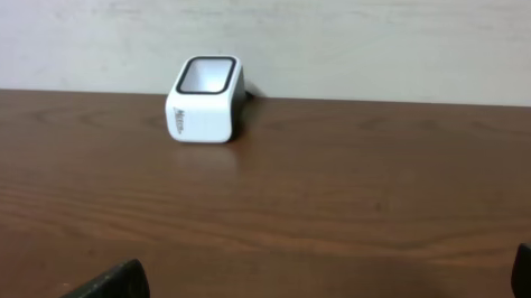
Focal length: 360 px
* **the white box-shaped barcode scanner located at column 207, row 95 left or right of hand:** left
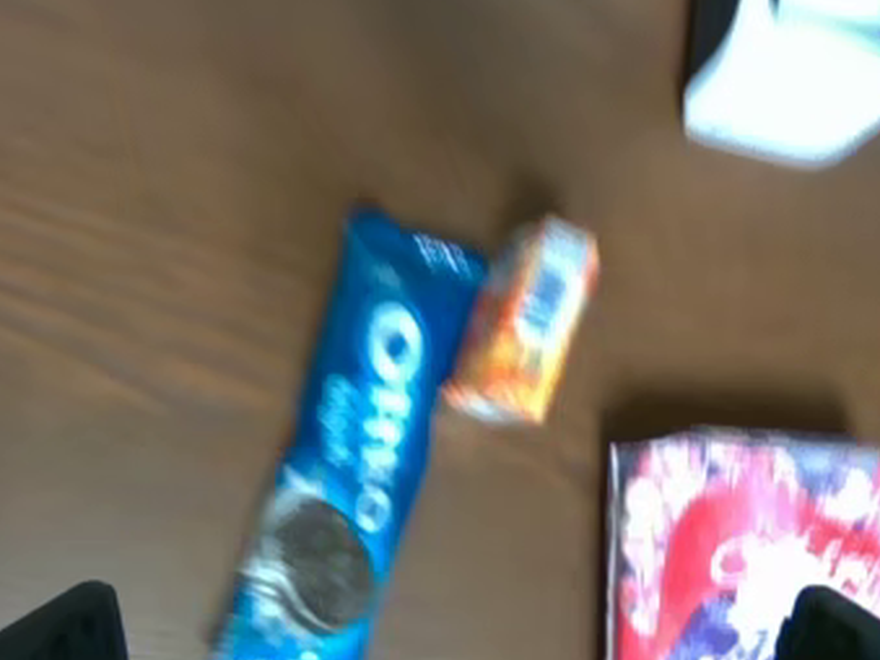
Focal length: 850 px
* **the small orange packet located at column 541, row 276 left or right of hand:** right
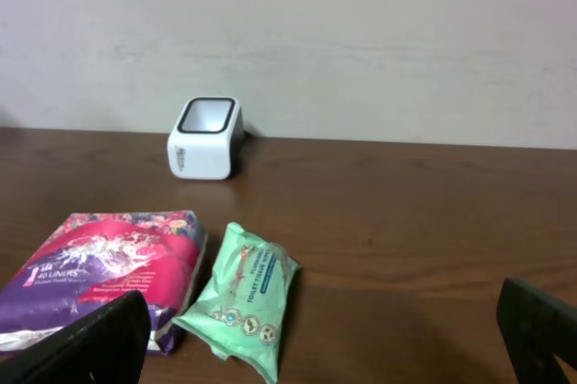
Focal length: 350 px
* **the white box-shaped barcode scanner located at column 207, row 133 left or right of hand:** left
